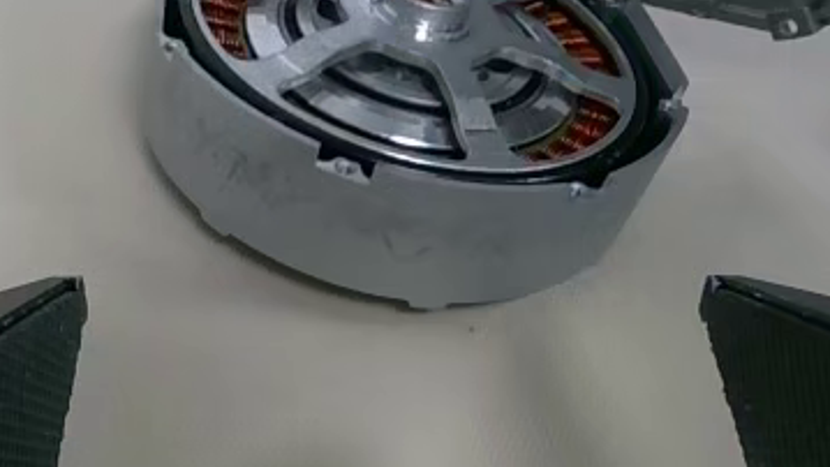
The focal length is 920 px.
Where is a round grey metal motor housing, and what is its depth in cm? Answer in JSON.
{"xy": [299, 125], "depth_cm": 13.7}
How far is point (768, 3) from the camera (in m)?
0.144
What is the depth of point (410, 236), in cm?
13.8
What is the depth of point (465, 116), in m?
0.145
